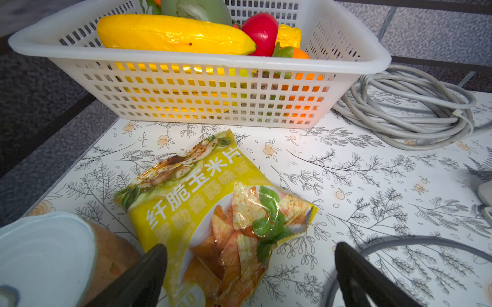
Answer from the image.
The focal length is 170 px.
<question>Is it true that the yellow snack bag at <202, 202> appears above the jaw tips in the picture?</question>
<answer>Yes.</answer>
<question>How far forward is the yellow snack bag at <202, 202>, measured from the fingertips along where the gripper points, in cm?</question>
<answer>3.9 centimeters.</answer>
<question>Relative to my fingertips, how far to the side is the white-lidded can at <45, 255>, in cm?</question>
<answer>Left by 10.8 centimeters.</answer>
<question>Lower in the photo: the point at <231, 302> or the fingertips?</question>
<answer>The point at <231, 302>.</answer>
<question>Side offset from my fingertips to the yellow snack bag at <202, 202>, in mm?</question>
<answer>Left by 35 millimeters.</answer>
